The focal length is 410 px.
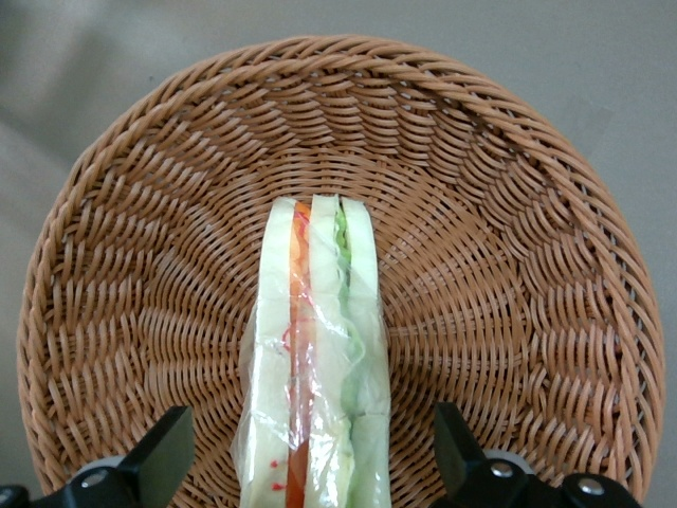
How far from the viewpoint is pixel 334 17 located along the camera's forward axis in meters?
0.239

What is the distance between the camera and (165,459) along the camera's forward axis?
0.124 m

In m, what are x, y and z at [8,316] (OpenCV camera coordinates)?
(-0.220, 0.038, 0.270)

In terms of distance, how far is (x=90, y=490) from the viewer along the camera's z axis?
0.319 feet

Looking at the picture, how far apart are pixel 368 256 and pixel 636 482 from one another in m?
0.139

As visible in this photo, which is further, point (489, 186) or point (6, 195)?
point (6, 195)

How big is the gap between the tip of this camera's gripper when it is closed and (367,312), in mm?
39

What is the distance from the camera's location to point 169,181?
0.219 metres

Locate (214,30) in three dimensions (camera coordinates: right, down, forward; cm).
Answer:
(-7.8, -14.1, 24.9)

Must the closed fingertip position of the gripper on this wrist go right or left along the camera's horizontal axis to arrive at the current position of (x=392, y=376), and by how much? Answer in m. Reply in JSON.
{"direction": "right", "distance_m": 0.040}

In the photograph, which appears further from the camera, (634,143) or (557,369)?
(634,143)

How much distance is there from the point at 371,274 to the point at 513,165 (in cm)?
7.9

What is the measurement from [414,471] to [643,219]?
0.592 feet

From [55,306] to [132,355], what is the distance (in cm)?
5.1

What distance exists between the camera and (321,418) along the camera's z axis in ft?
0.432

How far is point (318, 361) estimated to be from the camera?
5.66 inches

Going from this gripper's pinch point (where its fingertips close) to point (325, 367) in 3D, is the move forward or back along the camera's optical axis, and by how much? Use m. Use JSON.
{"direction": "back", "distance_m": 0.021}

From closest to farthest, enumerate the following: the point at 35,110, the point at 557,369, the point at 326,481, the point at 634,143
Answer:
1. the point at 326,481
2. the point at 557,369
3. the point at 634,143
4. the point at 35,110

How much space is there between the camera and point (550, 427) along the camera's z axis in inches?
7.56

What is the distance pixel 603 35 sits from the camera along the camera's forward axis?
0.715ft

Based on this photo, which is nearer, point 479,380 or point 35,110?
point 479,380

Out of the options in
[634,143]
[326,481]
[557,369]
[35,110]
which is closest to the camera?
[326,481]

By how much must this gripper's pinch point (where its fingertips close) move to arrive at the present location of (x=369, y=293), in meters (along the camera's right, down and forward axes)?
(0.024, -0.039, 0.006)

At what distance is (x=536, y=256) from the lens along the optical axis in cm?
19.5

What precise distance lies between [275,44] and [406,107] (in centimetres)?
6.6

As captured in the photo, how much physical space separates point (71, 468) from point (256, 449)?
0.464 ft

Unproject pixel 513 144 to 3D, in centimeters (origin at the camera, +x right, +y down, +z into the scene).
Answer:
(7.3, -4.9, 17.4)
